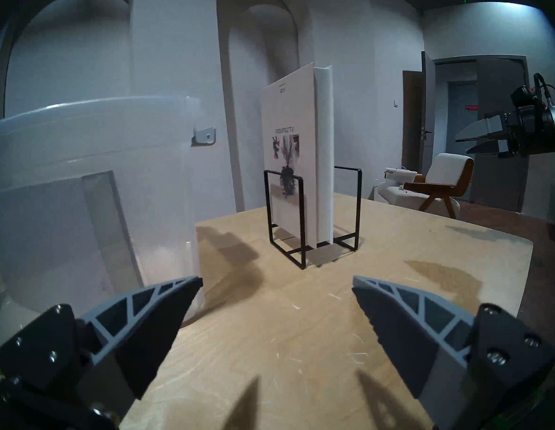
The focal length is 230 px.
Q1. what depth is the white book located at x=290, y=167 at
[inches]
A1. 13.5 inches

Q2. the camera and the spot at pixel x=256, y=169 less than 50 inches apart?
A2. no

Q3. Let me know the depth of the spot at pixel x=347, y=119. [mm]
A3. 1995 millimeters

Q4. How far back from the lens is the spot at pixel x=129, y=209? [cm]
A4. 17.9 centimeters

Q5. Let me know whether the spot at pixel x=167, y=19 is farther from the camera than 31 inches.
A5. yes

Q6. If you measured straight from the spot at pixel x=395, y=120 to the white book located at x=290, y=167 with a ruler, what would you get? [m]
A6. 3.189 meters

